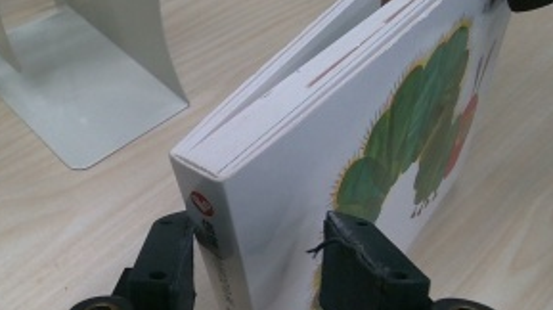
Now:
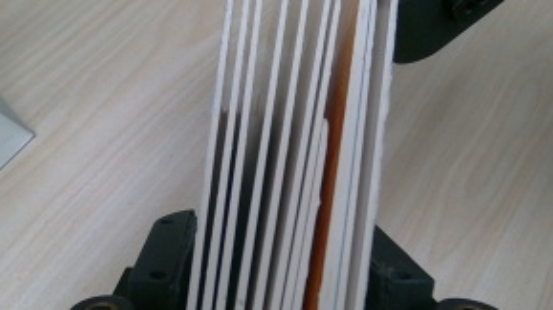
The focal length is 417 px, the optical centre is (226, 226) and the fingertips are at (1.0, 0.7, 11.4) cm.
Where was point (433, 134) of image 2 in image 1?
[525, 165]
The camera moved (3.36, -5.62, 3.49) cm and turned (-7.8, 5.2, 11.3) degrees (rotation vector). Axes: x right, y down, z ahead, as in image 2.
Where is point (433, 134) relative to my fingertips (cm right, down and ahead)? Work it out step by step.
Same point in image 1: (525, 165)
Lens distortion: small
With the camera's turn undone = (525, 165) rotated by (7.8, -5.2, -11.3) degrees = (459, 58)
Disparity in y = 58 - 134 = -76 px
Pixels from centre = 58 - 226 = -168 px
Depth = (focal length * move down - pixels from centre * move ahead) / disparity = (417 * (-5.62) - (-168) * 3.49) / (-76) = (-2343.54 - (-586.32)) / (-76) = -1757.22 / (-76) = 23.1 cm
Right of the camera = (x - centre x) * depth / focal length = (433 - 226) * 23.1 / 417 = 11.5 cm
Down from the camera = (y - centre y) * depth / focal length = (134 - 226) * 23.1 / 417 = -5.1 cm
From the fingertips = (right, down, depth) - fingertips = (11.5, -5.1, 23.1) - (1.0, 0.7, 11.4) = (10.5, -5.8, 11.7) cm
Would the fingertips close on that exact spot? no
